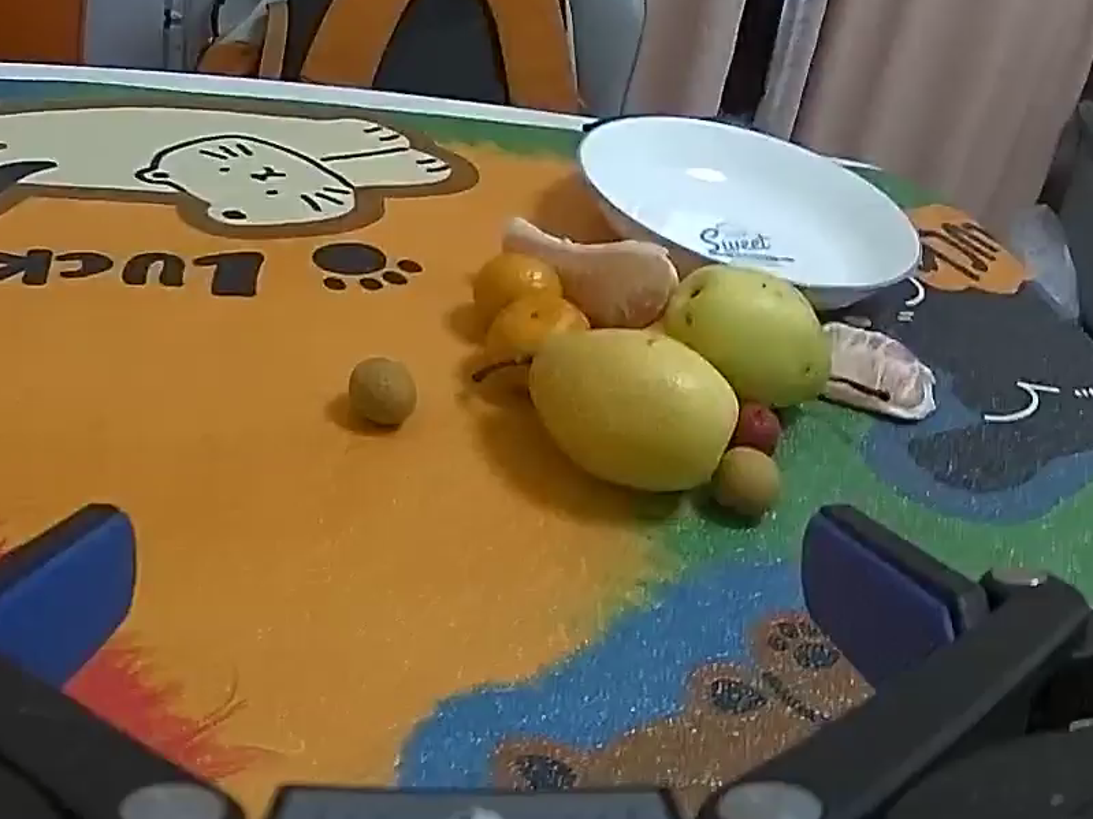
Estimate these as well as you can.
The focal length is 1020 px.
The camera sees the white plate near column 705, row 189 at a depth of 629 mm.
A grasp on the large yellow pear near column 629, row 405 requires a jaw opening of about 80 mm.
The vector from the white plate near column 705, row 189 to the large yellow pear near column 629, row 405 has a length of 293 mm.
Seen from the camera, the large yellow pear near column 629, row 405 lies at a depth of 368 mm.
